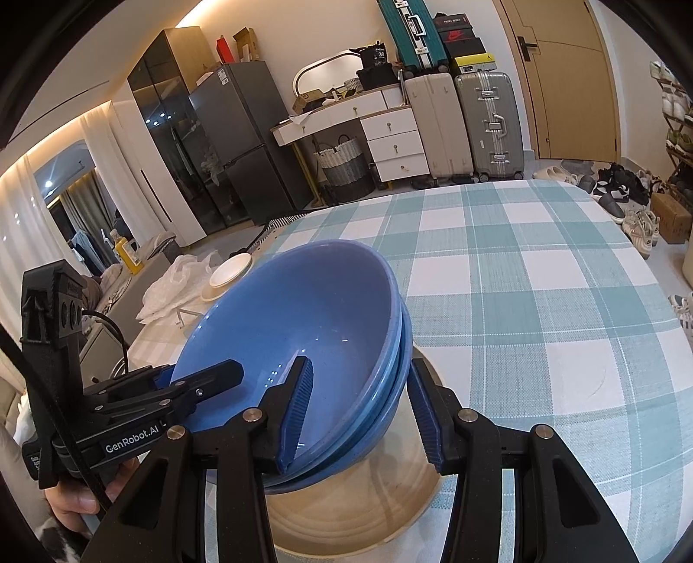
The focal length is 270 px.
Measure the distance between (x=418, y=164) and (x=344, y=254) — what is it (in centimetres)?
188.6

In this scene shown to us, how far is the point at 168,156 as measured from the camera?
2100 mm

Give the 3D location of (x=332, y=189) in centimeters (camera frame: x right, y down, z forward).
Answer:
(-21.6, -92.4, 207.9)

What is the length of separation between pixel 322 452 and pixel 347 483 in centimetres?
15.0

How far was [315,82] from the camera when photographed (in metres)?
1.68

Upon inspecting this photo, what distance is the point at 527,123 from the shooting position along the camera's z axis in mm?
1574

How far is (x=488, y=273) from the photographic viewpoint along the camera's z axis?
0.32m

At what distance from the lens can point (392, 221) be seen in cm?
50.8

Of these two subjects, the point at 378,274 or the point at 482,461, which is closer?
the point at 482,461

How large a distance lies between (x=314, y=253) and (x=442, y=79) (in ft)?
5.91

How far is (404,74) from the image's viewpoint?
128.7 centimetres

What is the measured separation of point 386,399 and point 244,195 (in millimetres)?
2586

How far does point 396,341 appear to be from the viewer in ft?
0.34

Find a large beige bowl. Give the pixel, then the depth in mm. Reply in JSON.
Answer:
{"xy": [346, 515], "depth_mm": 165}

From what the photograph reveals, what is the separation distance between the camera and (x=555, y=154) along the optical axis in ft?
5.47

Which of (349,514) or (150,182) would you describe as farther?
(150,182)

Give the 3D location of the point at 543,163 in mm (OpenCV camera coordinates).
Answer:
(1564, -1156, 1617)
